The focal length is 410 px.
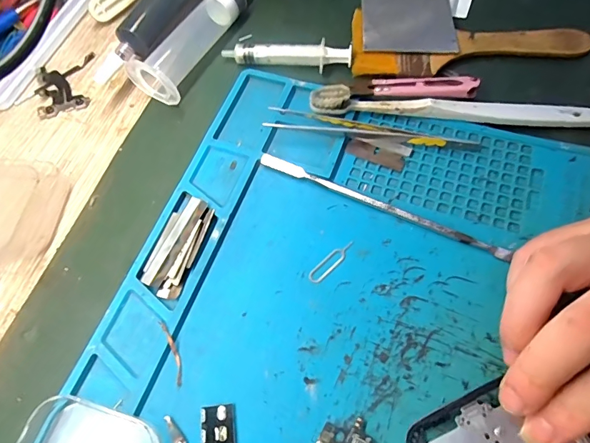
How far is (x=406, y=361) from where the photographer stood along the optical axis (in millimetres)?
207

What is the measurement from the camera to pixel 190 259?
9.22 inches

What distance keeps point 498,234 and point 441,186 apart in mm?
43

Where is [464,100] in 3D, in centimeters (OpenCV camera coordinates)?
(11.1, -7.9, 26.9)

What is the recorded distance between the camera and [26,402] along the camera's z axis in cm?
21.1

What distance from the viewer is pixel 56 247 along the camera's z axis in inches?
9.86

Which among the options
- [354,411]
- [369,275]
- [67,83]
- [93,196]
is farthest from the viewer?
[67,83]

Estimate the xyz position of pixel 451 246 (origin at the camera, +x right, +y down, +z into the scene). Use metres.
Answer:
(0.088, 0.014, 0.231)

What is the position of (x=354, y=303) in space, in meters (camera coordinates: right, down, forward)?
(0.032, 0.044, 0.222)

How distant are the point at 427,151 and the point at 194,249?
15.5cm

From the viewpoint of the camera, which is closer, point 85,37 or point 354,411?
point 354,411

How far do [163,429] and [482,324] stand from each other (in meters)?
0.168

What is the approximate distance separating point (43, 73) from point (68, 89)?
26 mm

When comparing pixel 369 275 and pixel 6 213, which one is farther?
pixel 6 213

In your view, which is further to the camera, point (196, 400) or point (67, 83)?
point (67, 83)

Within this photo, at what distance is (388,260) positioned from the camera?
9.12 inches

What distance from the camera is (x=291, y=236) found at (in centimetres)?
24.2

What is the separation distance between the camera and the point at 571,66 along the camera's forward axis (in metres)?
0.282

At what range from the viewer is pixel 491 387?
191 mm

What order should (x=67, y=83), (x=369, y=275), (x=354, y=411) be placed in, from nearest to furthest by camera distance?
1. (x=354, y=411)
2. (x=369, y=275)
3. (x=67, y=83)

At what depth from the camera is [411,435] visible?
0.623 ft

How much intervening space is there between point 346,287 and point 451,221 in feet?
0.240

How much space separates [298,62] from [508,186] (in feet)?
0.538
